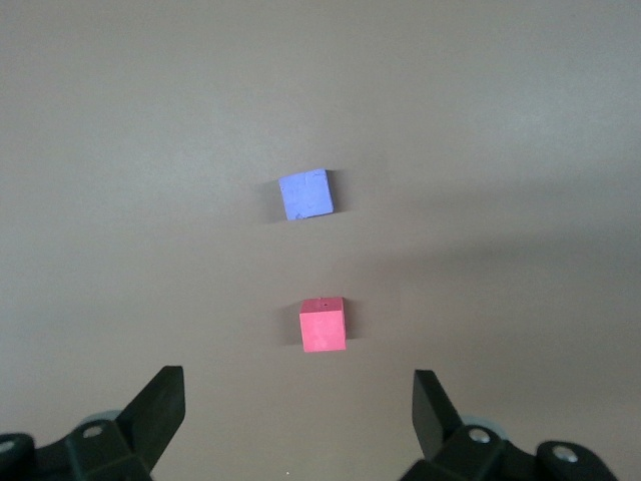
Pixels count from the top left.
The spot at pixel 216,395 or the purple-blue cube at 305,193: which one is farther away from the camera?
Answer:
the spot at pixel 216,395
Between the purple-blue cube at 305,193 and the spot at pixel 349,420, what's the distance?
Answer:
38.1 cm
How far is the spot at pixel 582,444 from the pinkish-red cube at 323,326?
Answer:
47.1 cm
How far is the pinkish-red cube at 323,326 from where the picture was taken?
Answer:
54.8 cm
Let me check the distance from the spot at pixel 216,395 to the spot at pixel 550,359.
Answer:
53.5 cm
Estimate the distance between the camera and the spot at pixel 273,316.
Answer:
61.0 cm
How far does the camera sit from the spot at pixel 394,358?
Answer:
61.2 cm
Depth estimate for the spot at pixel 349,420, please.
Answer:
63.5 cm
